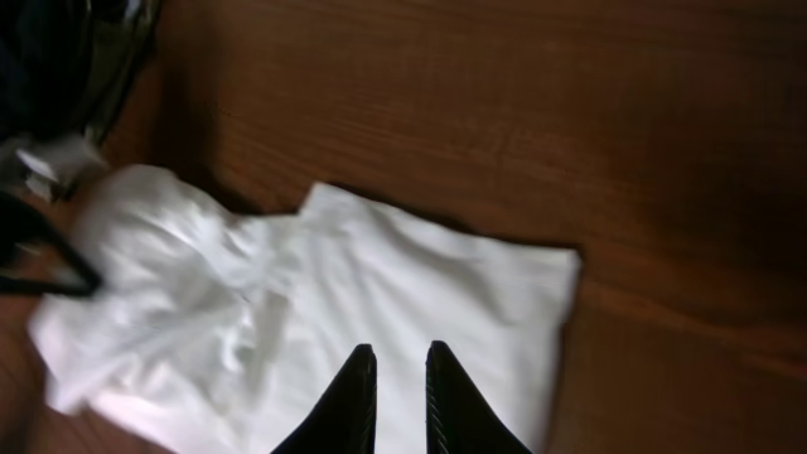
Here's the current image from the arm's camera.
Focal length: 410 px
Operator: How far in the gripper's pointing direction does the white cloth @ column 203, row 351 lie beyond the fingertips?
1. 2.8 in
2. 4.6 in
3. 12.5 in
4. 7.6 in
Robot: 4.
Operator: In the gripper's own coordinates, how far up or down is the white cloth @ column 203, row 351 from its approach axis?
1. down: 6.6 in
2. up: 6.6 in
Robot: 1.
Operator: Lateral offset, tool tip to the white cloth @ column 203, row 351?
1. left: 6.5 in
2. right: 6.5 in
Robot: 1.
